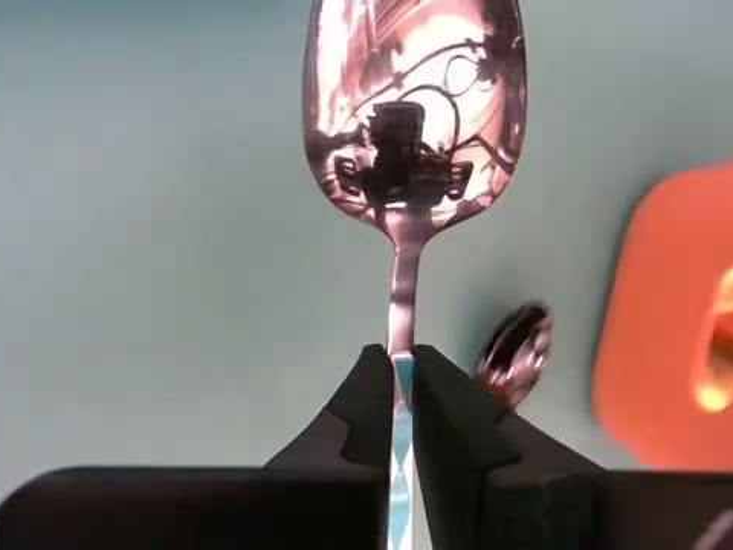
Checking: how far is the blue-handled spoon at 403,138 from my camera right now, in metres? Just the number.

0.094

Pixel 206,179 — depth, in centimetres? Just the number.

16.8

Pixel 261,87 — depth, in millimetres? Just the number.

169

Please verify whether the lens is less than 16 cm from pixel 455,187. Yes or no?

yes

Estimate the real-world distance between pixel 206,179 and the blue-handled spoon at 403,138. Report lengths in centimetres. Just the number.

9.7

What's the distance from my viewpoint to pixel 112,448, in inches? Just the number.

6.8

